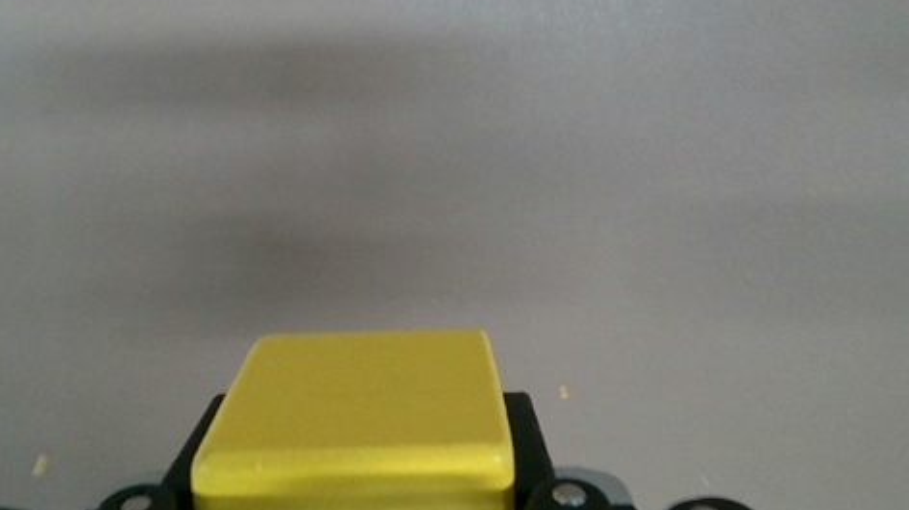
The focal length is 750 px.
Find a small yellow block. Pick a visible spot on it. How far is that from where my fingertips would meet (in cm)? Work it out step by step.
Where the fingertips would meet: at (371, 428), depth ≈ 16.4 cm
Small yellow block: at (353, 472), depth ≈ 11.4 cm
Ahead = object depth − fingertip depth = 11.4 − 16.4 = -5.0 cm
Right of the fingertips ≈ 0.0 cm
Down from the fingertips ≈ -1.1 cm
Total distance = √(ahead² + right² + down²) = √((-5.0)² + 0.0² + (-1.1)²) = 5.1 cm
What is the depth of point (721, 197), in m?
0.321
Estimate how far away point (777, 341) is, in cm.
33.2
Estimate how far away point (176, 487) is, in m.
0.119
